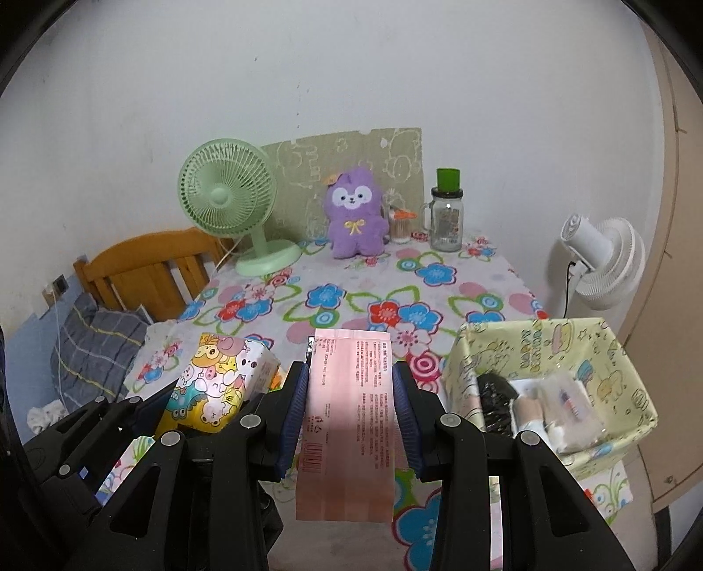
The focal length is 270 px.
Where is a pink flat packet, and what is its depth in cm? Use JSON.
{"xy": [349, 413], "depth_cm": 10.9}
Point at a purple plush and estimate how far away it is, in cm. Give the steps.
Location: (353, 219)
Endpoints: (326, 217), (382, 209)
Size in pixels = √((382 − 326)² + (217 − 209)²) = 57 px
Actual size ≈ 13.5 cm
Depth = focal length × actual size ÷ size in pixels = 270 × 13.5 ÷ 57 = 63.9 cm
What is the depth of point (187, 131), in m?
0.57
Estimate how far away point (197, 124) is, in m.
0.56
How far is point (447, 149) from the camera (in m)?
0.59
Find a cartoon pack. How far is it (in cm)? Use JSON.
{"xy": [214, 386], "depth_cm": 12.2}
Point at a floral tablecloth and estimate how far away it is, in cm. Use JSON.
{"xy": [351, 298], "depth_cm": 49.0}
